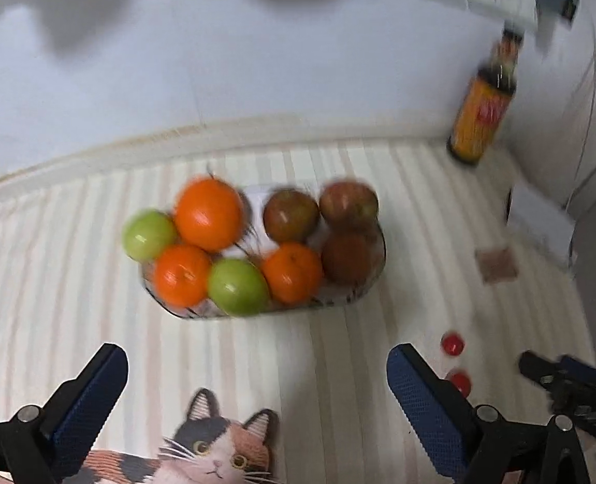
Prompt: Give the pixel coordinates of a fruit bowl. Not visible? Then just say N/A.
Response: [357, 297]

Prompt: Need depth of the spot at pixel [468, 149] from the camera. [cm]
Response: 42.6

Prompt: Which has the larger depth value, the spot at pixel [146, 294] or the spot at pixel [294, 184]?
Response: spot at pixel [294, 184]

